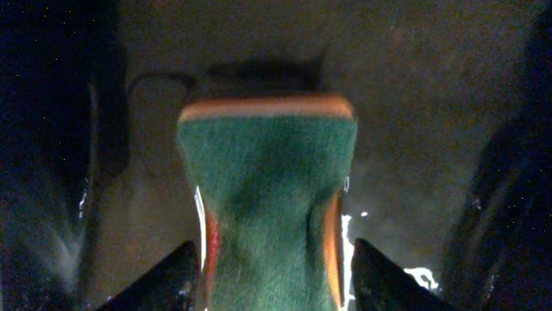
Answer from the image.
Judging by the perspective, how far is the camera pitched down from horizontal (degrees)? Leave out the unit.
76
